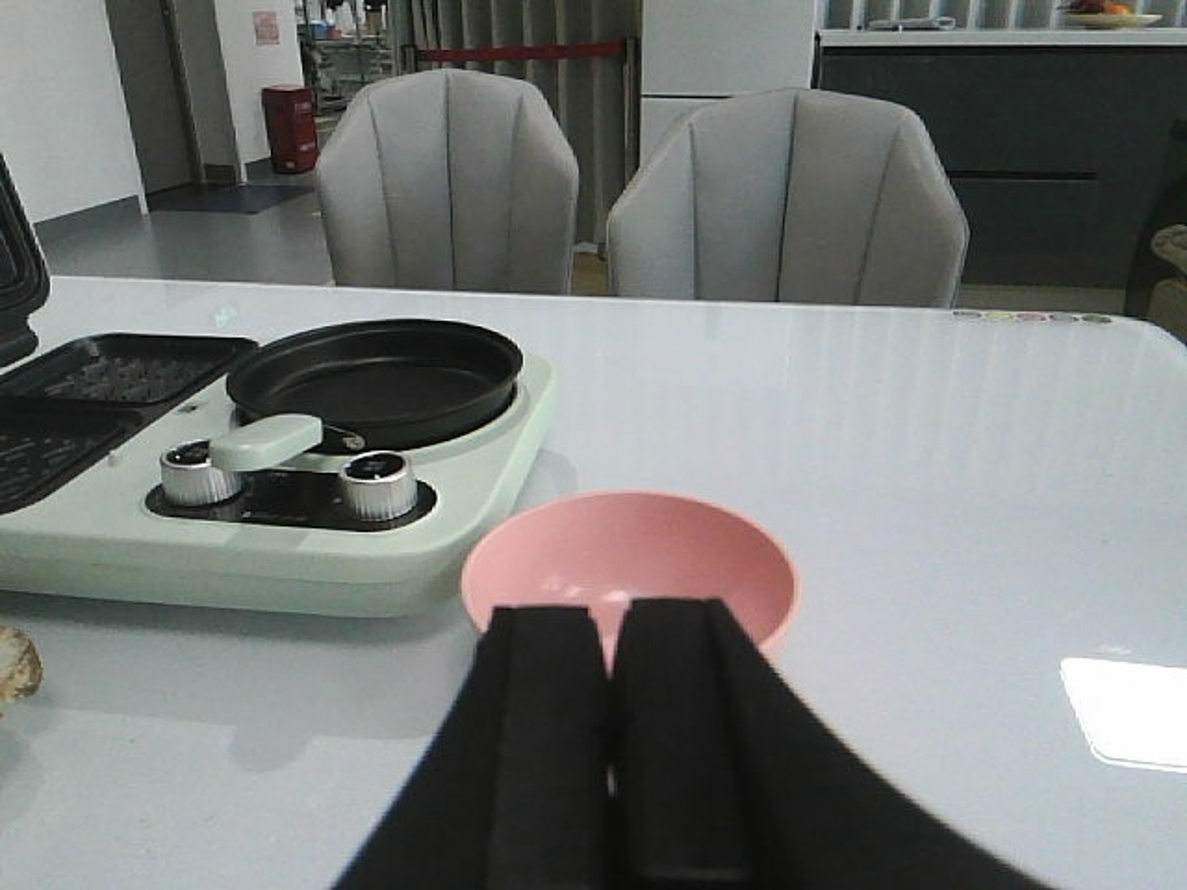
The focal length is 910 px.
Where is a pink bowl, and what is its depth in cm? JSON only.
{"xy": [599, 551], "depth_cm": 41.4}
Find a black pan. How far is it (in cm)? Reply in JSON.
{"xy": [394, 384], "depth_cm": 55.6}
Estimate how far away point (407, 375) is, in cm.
56.9
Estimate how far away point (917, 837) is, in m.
0.07
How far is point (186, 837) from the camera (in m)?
0.32
